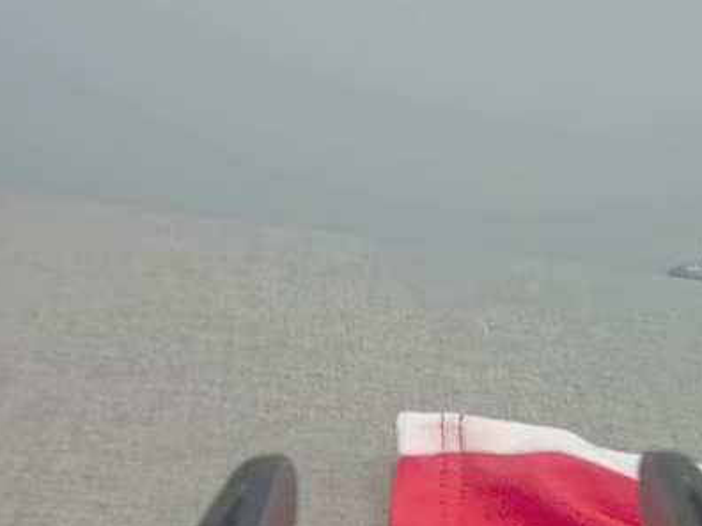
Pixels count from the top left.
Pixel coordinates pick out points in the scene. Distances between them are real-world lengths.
Input: Find the distance between the point at (617, 131) and the point at (135, 201). Reply in plain English.
Output: They're about 347 millimetres apart.
Input: What's the length of the vector from the point at (552, 231) to the point at (486, 140)? Reply in plain English.
Output: Looks like 91 millimetres.
Input: Which has more distance from the camera: the point at (552, 231) or the point at (569, 388)? Reply in plain English.
Output: The point at (552, 231) is the more distant one.
Input: Is the point at (486, 140) less than 260 millimetres away from where the picture was taken? Return a boolean.
Output: false
